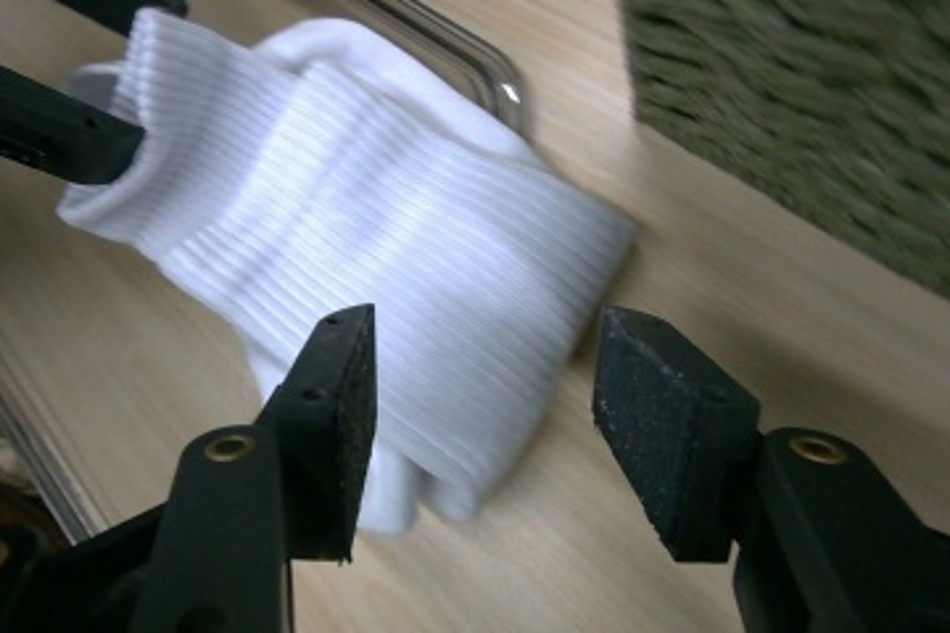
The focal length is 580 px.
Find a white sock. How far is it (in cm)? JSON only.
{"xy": [328, 191], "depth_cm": 15.3}
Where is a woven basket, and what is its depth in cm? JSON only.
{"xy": [827, 96], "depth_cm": 9.2}
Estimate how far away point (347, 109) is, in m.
0.153
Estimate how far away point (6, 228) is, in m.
0.230
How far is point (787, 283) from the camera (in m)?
0.133
